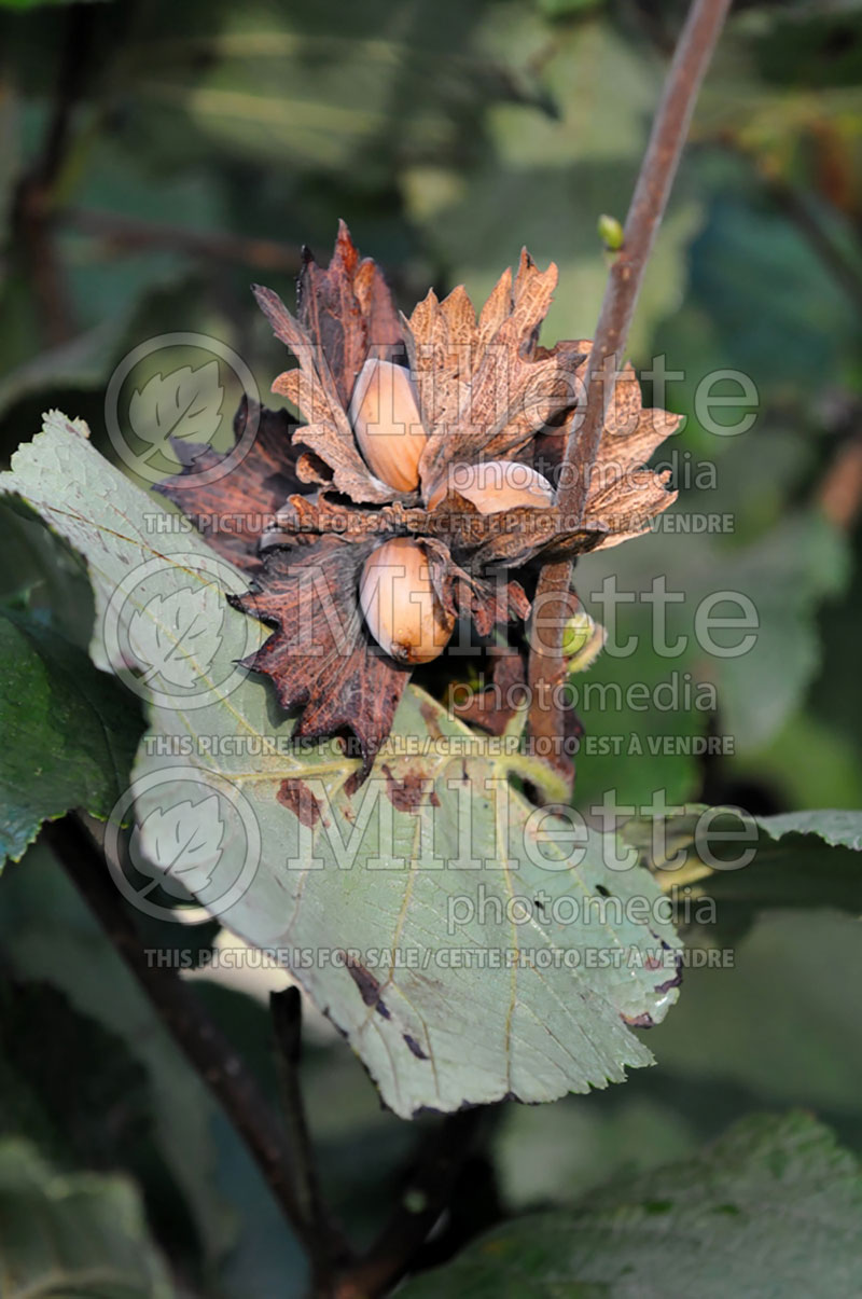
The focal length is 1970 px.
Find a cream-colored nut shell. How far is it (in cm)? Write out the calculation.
Pixel: (388, 424)
Opposite edges: (375, 360), (401, 489)
Span in pixels = sqrt((401 - 375)^2 + (489 - 360)^2) = 132 px
Actual span: about 1.7 cm
Depth = focal length * actual span / span in pixels = 1970 * 1.7 / 132 = 25.4 cm
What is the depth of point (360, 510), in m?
0.253
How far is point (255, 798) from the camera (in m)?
0.243
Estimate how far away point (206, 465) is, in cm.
26.6
